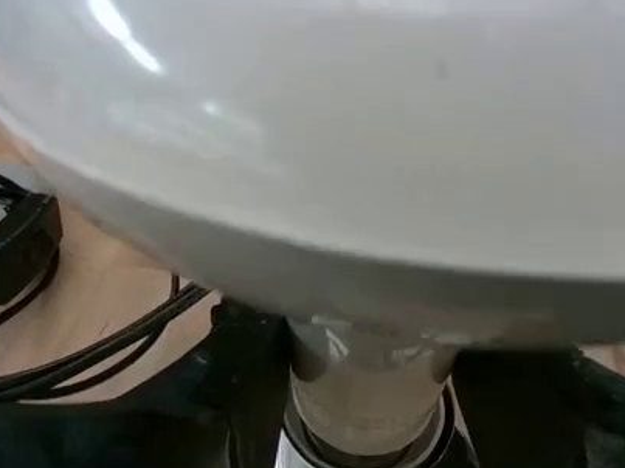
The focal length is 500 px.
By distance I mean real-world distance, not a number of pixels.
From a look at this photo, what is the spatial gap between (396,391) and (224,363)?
0.033 m

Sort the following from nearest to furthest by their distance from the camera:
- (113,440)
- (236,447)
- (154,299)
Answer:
(113,440)
(236,447)
(154,299)

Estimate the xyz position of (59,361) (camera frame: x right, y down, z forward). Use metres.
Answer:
(-0.098, 0.049, 0.193)

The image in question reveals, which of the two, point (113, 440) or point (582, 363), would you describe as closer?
point (113, 440)

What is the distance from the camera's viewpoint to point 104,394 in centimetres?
18.9

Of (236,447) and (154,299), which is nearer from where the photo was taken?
(236,447)

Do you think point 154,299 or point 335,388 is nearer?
point 335,388

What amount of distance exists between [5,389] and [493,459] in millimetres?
177

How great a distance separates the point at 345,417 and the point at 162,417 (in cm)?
6.0

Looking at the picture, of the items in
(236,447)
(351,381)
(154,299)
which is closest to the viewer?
(236,447)

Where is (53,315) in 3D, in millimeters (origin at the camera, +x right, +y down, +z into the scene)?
(-111, 35, 213)

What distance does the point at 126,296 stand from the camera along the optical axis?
0.732 ft

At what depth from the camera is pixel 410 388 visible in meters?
0.088

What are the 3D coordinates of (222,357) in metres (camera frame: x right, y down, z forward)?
(-0.013, 0.018, 0.073)

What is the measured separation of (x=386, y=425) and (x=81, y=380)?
0.143 meters

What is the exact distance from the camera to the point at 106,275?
0.232 meters

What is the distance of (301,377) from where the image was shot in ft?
0.308

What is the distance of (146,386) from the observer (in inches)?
2.57

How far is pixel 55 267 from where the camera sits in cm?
23.3

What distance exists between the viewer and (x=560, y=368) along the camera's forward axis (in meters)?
0.070

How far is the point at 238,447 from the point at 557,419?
39mm

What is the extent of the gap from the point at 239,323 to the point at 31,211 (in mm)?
177

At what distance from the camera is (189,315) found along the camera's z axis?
0.218 m
